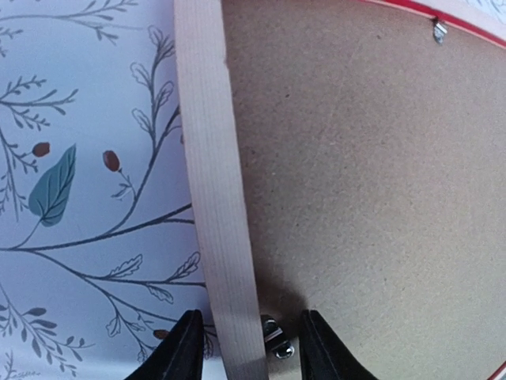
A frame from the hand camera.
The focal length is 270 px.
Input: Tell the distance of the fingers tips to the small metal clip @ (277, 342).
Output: The small metal clip @ (277, 342) is 15 mm away.
